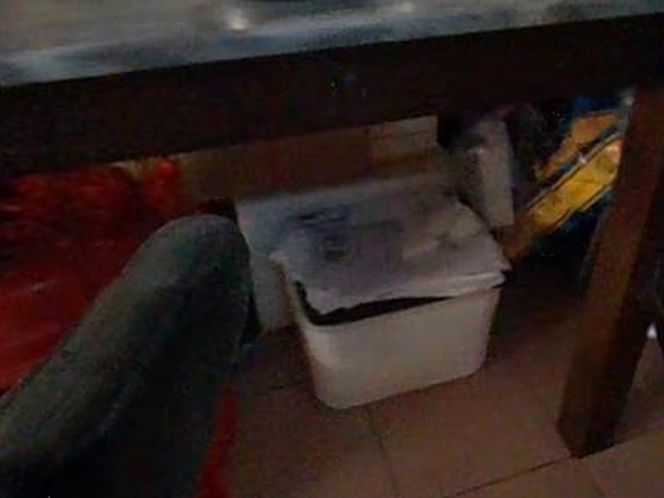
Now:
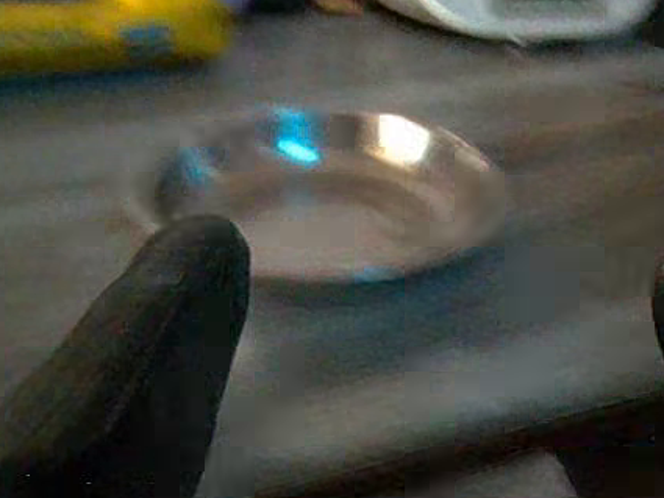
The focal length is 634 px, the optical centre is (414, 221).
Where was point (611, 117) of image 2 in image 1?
out of view
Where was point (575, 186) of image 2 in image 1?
out of view
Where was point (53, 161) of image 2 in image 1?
out of view
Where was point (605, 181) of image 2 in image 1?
out of view
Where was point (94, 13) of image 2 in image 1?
out of view
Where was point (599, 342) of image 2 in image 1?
[424, 6]
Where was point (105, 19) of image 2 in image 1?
out of view
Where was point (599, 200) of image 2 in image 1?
out of view
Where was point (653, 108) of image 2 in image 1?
out of view
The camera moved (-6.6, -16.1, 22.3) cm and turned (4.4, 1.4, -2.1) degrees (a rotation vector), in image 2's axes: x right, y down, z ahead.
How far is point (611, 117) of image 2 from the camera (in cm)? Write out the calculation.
Match in image 1: out of view, so can't triangulate
Depth by eye ≈ 41.9 cm
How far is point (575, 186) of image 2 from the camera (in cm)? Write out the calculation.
Match in image 1: out of view, so can't triangulate
Depth by eye ≈ 33.2 cm
